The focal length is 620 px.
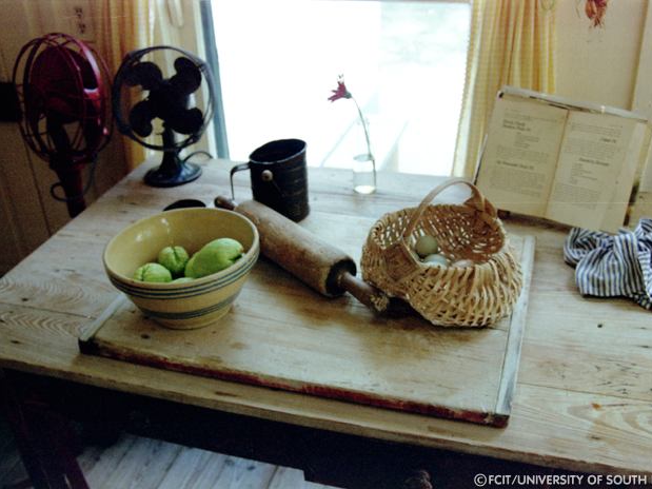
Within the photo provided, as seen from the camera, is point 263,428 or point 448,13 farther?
point 448,13

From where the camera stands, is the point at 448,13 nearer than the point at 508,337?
No

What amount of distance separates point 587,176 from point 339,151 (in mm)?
1102

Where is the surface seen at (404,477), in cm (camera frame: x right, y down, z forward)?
(12, 34, 91)

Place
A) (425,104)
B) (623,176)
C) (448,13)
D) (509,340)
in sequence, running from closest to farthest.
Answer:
(509,340), (623,176), (448,13), (425,104)

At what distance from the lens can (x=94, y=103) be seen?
147 centimetres

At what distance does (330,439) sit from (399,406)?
133 millimetres

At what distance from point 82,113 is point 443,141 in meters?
1.28

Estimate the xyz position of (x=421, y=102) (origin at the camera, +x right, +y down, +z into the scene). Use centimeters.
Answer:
(35, -51, 223)

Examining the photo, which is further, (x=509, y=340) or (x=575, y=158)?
(x=575, y=158)

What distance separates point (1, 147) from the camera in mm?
2061

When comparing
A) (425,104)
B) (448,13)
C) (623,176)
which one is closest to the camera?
(623,176)

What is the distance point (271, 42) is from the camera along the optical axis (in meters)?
2.02

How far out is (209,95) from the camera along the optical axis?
1.70 metres

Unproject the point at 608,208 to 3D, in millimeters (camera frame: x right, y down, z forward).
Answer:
(551, -71, 1198)

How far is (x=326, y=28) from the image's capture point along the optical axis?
204 cm

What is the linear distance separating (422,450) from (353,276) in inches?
12.8

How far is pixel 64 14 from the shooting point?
5.77 feet

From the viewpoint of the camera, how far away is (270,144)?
138 cm

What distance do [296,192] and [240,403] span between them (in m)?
0.54

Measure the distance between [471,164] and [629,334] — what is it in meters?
0.66

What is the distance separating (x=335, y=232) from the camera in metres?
1.30

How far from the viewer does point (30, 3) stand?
5.87 feet
